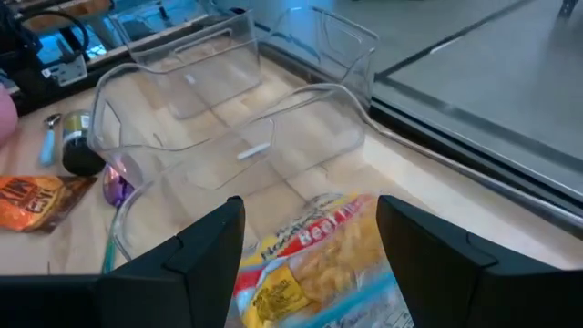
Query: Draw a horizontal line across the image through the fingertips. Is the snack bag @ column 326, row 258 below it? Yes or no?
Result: Yes
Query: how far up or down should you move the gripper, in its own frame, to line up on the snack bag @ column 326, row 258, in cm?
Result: Down 5.2 cm
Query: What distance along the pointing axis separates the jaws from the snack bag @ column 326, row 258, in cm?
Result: About 3.9 cm
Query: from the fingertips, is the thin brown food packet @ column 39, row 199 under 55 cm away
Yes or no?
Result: Yes
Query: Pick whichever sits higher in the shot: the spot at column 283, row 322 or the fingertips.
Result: The fingertips
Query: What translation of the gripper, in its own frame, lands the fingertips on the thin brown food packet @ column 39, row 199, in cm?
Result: Left 29.5 cm, then down 10.1 cm, then forward 20.1 cm
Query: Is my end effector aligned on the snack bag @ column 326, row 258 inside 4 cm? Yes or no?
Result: No
